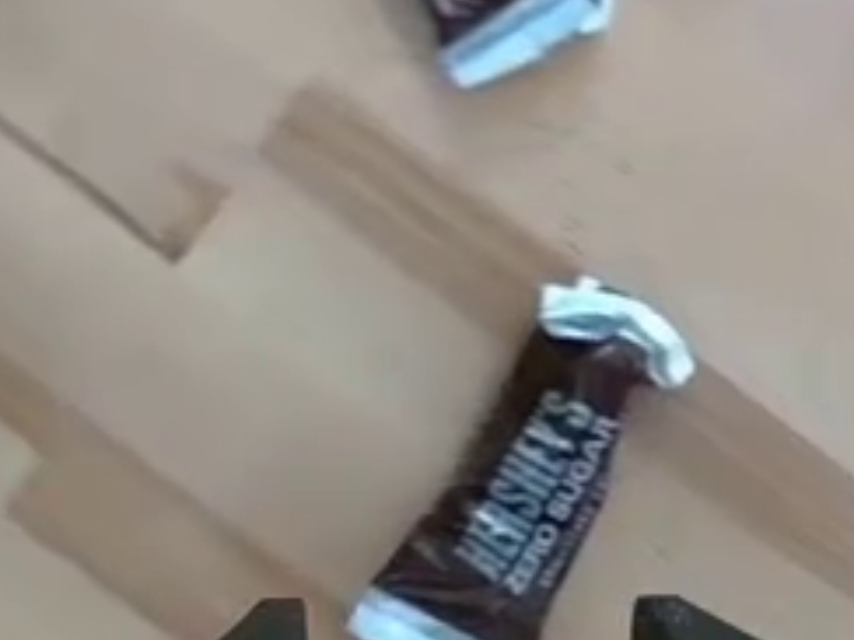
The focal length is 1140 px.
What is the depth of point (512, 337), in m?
0.206
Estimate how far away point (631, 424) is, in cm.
20.4
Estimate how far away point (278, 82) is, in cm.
20.8
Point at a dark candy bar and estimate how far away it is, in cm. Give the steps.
Position in the image: (456, 606)
Edge pixels: (469, 451), (590, 523)
Apparent span = sqrt((590 - 469)^2 + (523 - 451)^2) = 141 px
Real span ≈ 2.4 cm
Depth = focal length * real span / apparent span = 1140 * 2.4 / 141 = 19.4 cm
